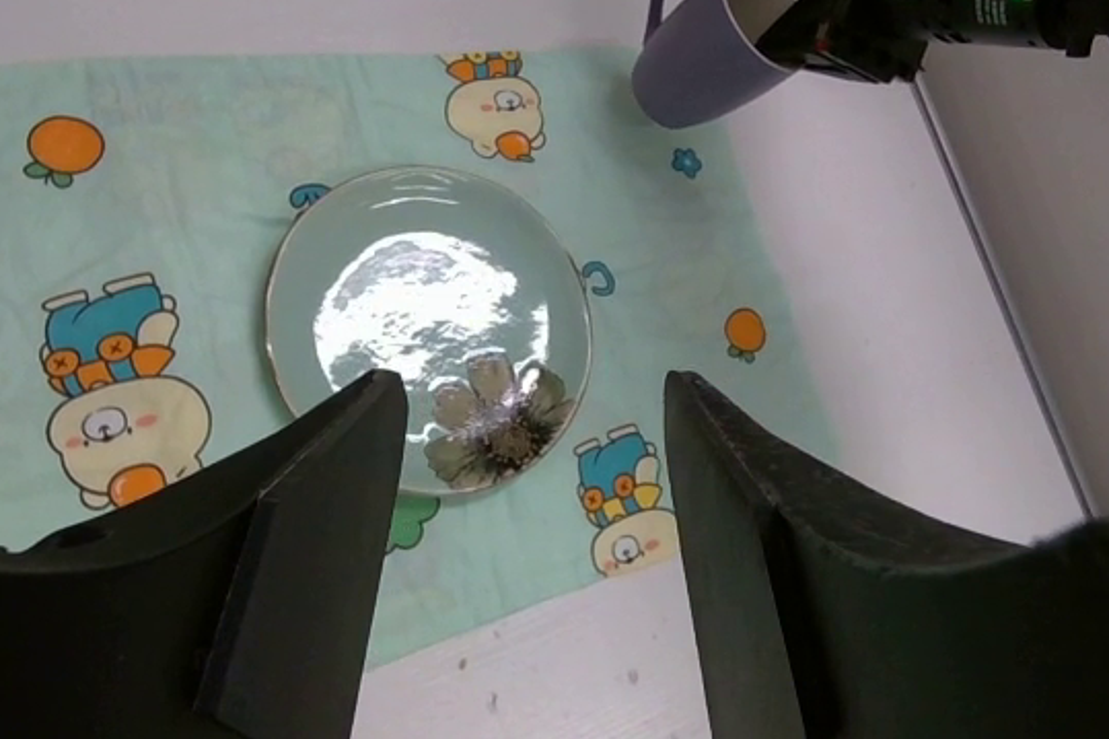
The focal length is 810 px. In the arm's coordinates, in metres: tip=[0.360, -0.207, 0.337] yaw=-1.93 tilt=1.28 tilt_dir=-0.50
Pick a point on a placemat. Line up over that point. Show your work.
Placemat: at (21, 266)
Going straight down, the gripper lands at: (294, 527)
Gap right in the image ~ -0.147 m
Gap up in the image ~ 0.121 m
Image right, in the arm's axes = (cos(yaw), sin(yaw)) = (cos(-1.93), sin(-1.93)) = (-0.352, -0.936)
Image up, in the arm's axes = (-sin(yaw), cos(yaw)) = (0.936, -0.352)
Move = gap right * image right + gap up * image up = -0.147 * (-0.352, -0.936) + 0.121 * (0.936, -0.352) = (0.165, 0.095) m
Target = tip + move = (0.360, -0.207) + (0.165, 0.095) = (0.525, -0.112) m
Distance to move = sqrt(0.165**2 + 0.095**2) = 0.190 m
Lined up to begin with (within 0.02 m)? 0.190 >= 0.02, so no
